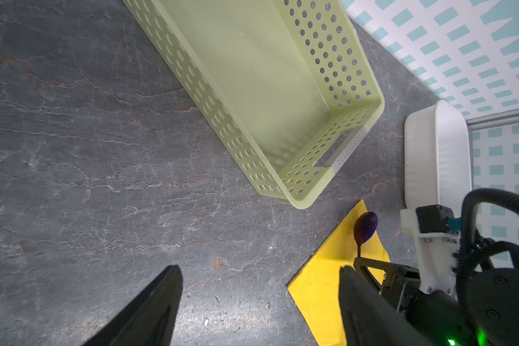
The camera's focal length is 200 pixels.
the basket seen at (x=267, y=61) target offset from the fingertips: 1.7 cm right, then 8.7 cm up, then 25.5 cm forward
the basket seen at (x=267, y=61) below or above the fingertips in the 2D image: above
